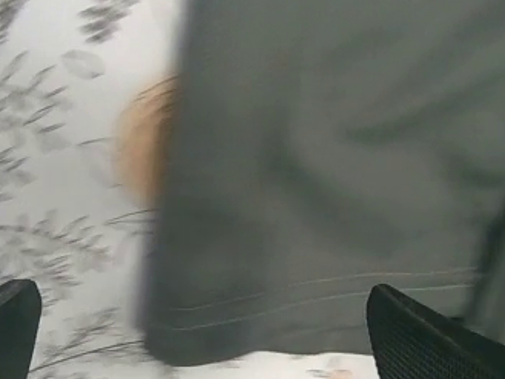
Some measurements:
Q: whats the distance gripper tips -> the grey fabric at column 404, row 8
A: 3.9 inches
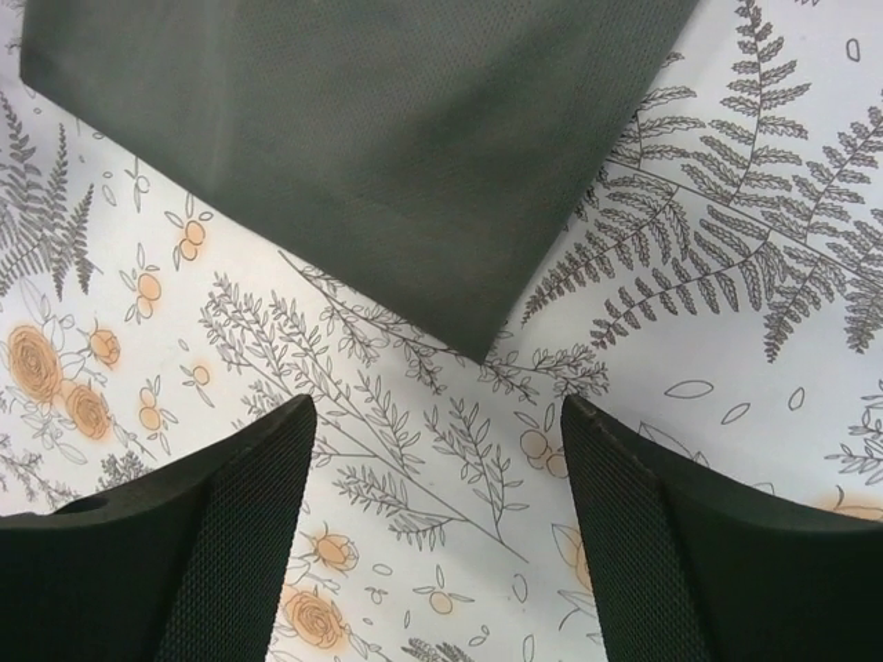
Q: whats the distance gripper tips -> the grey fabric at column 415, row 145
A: 3.2 inches
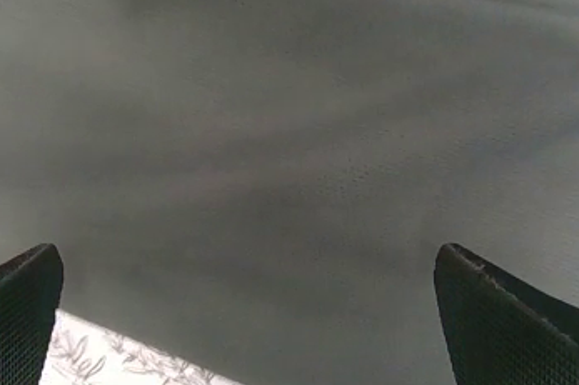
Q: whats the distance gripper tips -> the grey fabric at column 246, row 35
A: 2.1 inches
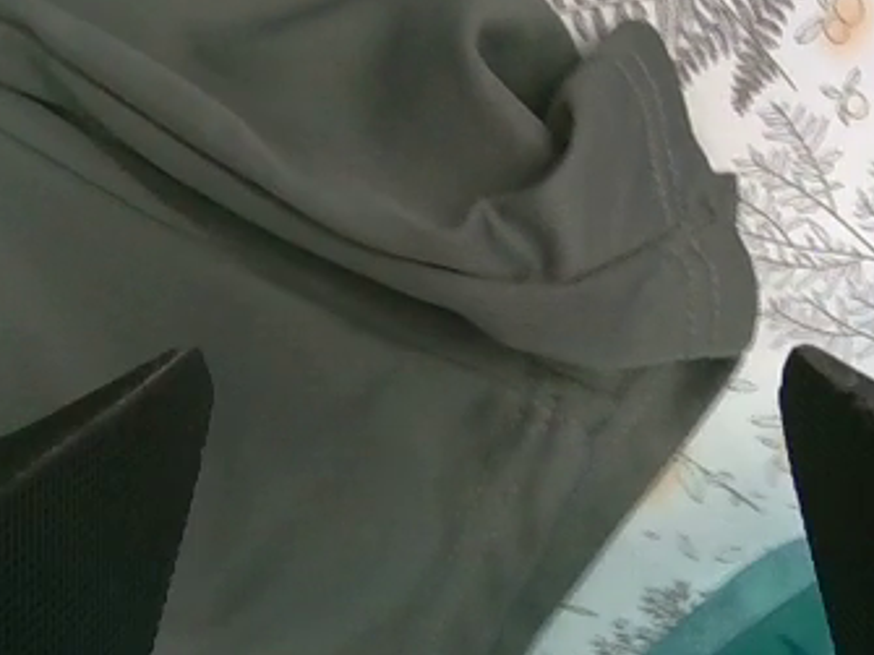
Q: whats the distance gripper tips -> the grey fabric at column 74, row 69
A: 4.8 inches
